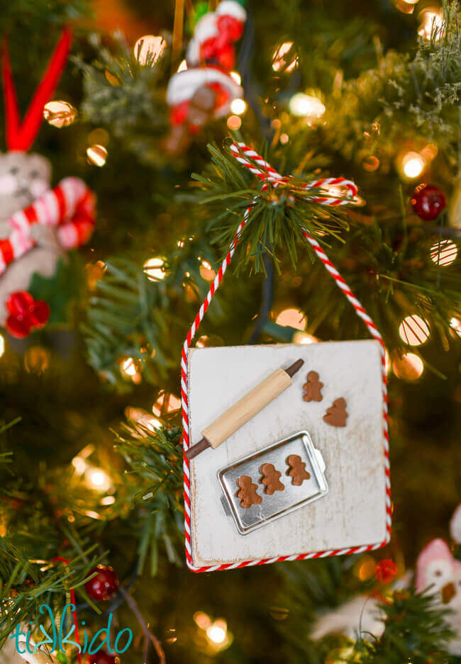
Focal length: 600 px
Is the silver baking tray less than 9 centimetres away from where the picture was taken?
no
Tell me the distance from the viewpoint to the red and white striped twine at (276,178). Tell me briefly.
The depth is 20.7 centimetres.
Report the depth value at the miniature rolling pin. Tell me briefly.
Depth: 20.8 centimetres.
